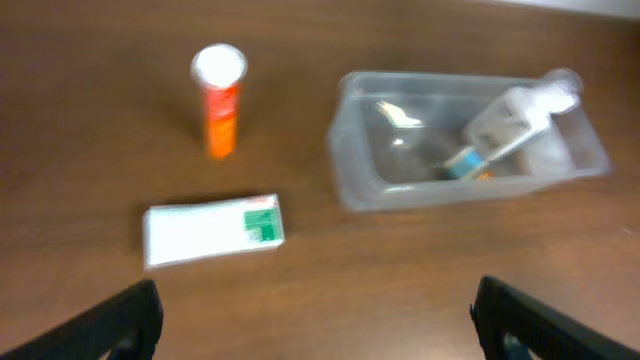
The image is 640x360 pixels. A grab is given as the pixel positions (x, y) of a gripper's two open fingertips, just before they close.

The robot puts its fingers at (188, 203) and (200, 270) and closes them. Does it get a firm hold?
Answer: Yes

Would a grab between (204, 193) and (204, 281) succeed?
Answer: Yes

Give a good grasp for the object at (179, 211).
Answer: [[214, 201], [221, 267]]

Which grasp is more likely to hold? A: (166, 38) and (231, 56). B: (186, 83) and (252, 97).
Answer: B

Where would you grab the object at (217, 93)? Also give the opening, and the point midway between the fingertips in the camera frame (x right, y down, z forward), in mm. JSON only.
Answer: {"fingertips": [[186, 86], [253, 89]], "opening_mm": 55, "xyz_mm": [-86, -80, 277]}

